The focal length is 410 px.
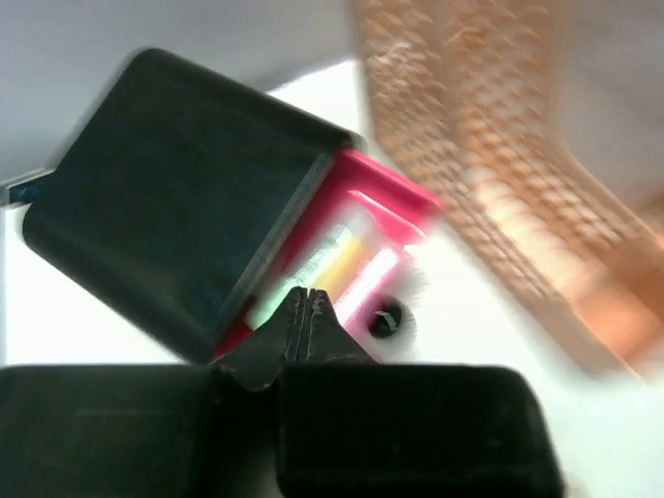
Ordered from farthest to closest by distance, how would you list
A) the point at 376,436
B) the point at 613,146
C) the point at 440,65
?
1. the point at 613,146
2. the point at 440,65
3. the point at 376,436

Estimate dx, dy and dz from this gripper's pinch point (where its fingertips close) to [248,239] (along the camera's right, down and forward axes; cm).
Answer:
(-4.4, -2.6, 11.6)

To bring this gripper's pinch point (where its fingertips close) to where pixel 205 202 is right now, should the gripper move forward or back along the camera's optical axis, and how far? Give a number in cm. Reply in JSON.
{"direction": "forward", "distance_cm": 12.6}

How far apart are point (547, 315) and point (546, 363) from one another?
72 mm

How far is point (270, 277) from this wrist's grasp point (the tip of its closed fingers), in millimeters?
147

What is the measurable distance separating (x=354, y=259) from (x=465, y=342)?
0.602 feet

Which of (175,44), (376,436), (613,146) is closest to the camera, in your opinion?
(376,436)

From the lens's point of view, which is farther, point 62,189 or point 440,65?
point 62,189

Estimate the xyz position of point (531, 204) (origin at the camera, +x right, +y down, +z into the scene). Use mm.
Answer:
(206, -48, 403)

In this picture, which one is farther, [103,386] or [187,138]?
[187,138]

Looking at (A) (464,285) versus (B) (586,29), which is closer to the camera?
(B) (586,29)

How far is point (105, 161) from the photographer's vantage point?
29.7 centimetres

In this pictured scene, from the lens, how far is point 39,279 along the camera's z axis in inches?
19.51

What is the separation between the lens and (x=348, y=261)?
0.281 m

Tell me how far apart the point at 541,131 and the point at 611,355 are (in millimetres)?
204

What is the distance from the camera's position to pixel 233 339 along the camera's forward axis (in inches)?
10.98

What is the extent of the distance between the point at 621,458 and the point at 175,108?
1.534 ft

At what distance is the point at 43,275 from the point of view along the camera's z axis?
0.496 metres

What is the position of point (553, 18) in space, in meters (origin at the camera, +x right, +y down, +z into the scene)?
(0.181, -0.185, 0.318)

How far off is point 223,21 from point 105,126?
19.6cm

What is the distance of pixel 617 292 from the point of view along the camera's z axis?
14.52 inches

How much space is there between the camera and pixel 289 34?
1.493 ft

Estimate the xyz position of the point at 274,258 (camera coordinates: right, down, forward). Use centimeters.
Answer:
(-3.6, 0.4, 29.2)

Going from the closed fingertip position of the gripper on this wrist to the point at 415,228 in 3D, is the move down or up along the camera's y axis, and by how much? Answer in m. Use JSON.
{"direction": "up", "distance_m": 0.034}

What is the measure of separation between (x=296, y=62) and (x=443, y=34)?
31.2 cm

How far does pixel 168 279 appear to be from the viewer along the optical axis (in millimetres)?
268

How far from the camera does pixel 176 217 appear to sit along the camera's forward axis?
0.277 m
